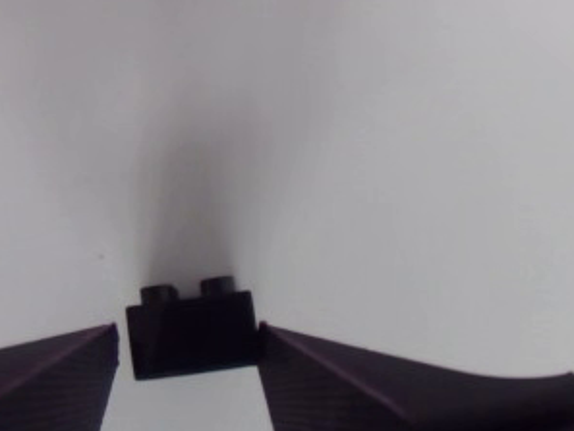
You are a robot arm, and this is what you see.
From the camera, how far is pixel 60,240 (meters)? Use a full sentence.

The camera sees pixel 60,240 at a depth of 0.13 m.

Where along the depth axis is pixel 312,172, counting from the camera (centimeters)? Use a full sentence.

Relative to the camera, pixel 312,172 sits at a depth of 15 cm.

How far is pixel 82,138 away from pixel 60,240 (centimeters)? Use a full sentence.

The actual distance between pixel 82,138 and pixel 60,240 is close to 4 cm.

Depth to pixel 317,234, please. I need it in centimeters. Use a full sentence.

The range from the camera to pixel 317,234 is 15 cm.

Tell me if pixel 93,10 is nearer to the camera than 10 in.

yes

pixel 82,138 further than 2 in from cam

yes

